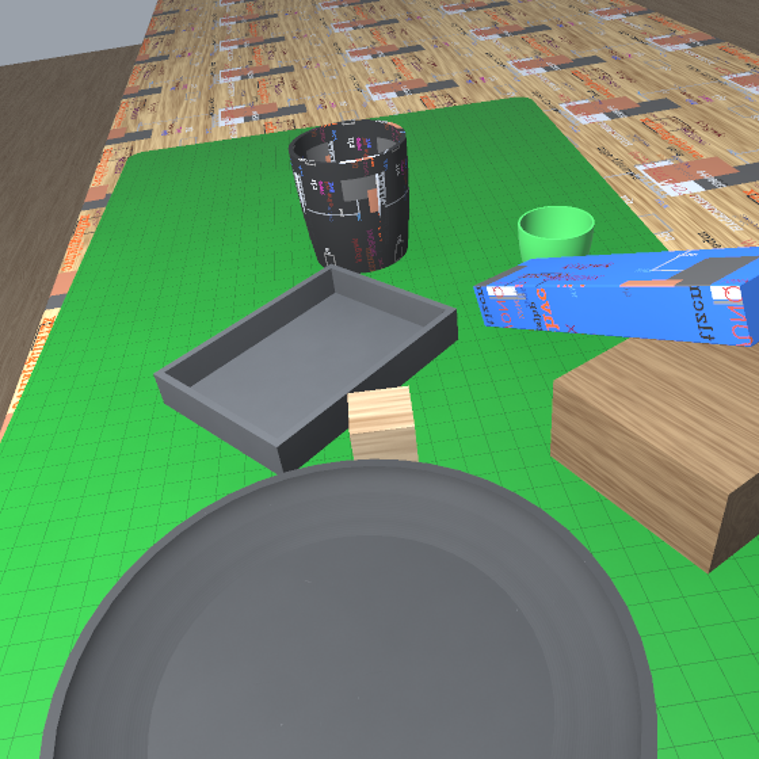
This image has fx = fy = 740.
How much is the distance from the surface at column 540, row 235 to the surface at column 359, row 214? 11.7 centimeters
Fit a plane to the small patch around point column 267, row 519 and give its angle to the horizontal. 28 deg
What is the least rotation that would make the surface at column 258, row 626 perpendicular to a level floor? 90 deg
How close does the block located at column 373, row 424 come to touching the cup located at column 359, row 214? 15.9 centimeters
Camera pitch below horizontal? 38 deg
